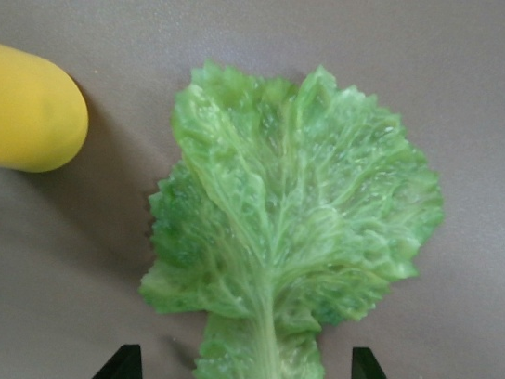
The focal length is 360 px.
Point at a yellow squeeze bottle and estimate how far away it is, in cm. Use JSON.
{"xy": [31, 109], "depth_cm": 11.4}
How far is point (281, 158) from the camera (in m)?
0.140
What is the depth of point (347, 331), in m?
0.166
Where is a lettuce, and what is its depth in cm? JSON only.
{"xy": [299, 204], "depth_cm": 13.9}
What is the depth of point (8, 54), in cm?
11.5
